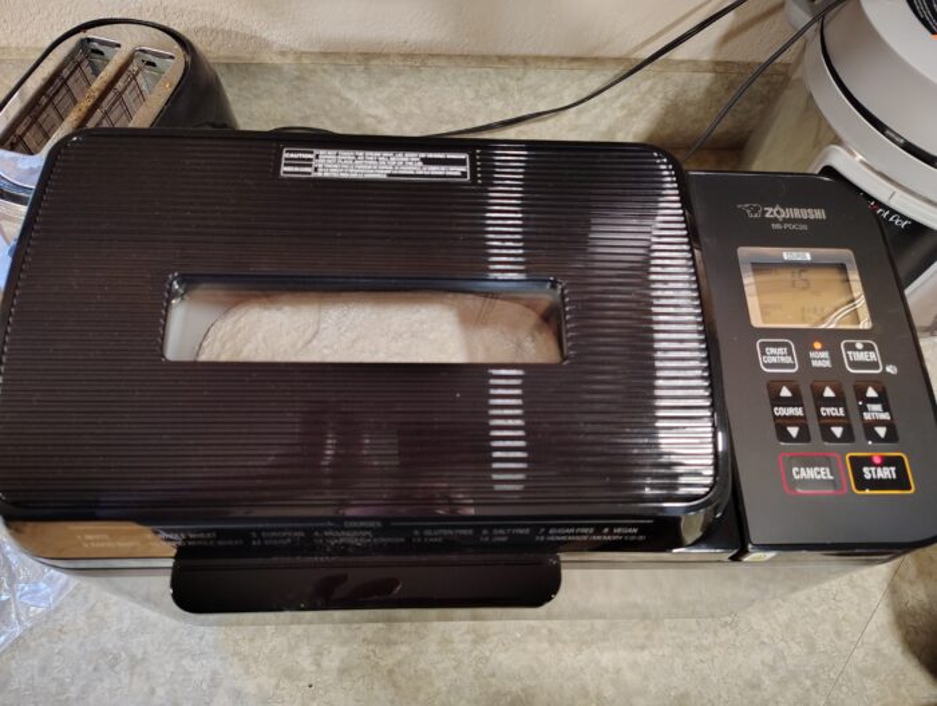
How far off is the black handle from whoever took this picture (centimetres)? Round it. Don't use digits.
Fifty-two centimetres

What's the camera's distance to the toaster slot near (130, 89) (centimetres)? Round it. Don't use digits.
Sixty-eight centimetres

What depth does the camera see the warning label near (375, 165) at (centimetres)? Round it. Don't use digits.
Fifty-five centimetres

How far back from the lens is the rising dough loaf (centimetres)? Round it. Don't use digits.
Fifty-five centimetres

